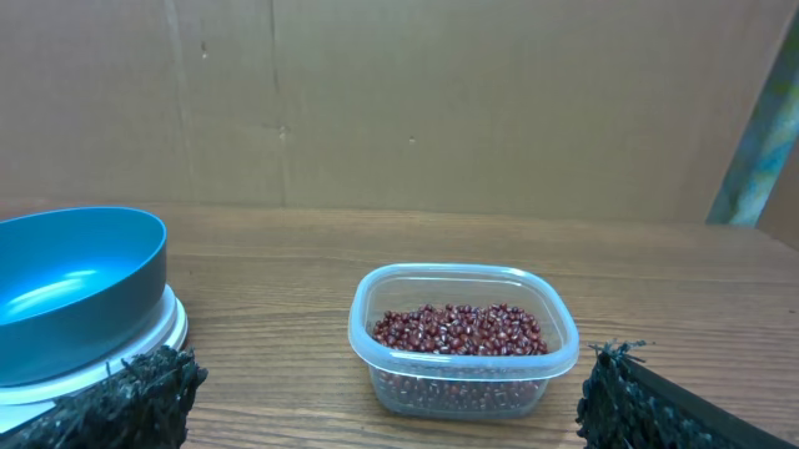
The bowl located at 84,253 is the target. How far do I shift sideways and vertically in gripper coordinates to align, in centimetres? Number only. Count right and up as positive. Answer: [-28.5, -10.6]
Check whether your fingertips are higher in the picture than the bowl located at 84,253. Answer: no
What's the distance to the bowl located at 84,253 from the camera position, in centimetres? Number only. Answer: 36.4
